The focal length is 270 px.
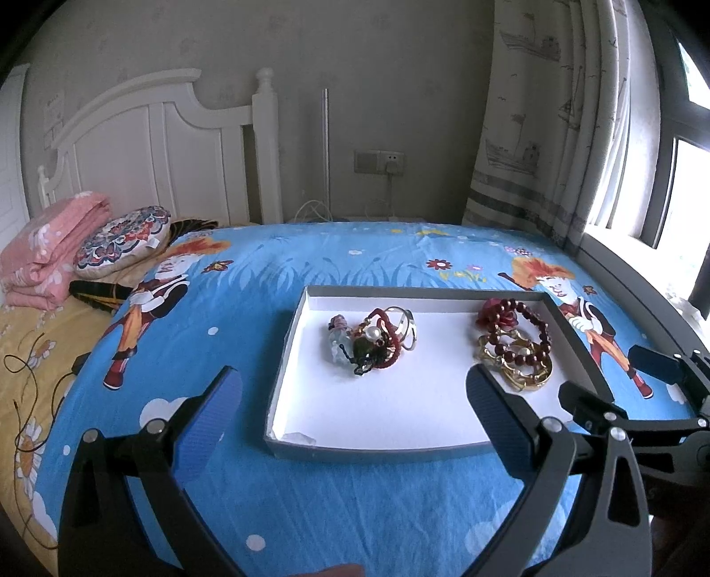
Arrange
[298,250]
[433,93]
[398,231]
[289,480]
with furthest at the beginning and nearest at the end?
[433,93], [398,231], [298,250], [289,480]

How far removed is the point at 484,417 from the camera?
0.285 feet

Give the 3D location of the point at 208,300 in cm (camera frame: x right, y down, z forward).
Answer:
(-18.5, 1.0, 31.5)

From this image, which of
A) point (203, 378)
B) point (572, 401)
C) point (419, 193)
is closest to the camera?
point (572, 401)

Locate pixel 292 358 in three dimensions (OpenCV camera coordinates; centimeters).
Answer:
(-5.2, 5.6, 22.1)

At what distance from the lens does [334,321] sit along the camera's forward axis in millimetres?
262

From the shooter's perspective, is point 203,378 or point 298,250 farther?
point 298,250

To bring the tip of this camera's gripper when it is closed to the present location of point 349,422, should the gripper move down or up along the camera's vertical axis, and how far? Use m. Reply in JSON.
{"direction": "down", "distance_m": 0.064}

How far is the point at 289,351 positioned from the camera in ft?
0.714

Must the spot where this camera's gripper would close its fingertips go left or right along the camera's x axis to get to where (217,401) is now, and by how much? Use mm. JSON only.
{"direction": "left", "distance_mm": 48}

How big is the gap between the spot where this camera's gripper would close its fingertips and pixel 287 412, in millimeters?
100

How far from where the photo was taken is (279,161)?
852 millimetres

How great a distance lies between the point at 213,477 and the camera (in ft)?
0.474

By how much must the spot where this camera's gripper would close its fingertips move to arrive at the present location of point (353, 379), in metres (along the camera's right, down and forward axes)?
(0.000, 0.040, 0.095)

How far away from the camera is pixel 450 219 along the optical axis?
1004 millimetres

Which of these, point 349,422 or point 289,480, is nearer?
point 289,480

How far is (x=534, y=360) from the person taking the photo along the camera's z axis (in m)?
0.215

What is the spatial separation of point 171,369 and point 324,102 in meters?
0.810

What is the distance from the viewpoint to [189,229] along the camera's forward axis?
0.774 meters

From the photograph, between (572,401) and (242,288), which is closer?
(572,401)

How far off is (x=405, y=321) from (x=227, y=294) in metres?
0.223

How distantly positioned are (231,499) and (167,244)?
778 mm

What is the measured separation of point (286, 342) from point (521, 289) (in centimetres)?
33.0

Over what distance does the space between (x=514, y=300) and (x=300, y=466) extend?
26.0cm

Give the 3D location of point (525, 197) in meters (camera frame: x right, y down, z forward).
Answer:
(0.475, -0.263, 0.620)

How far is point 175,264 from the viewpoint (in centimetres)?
37.6

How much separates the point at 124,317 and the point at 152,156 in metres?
0.876
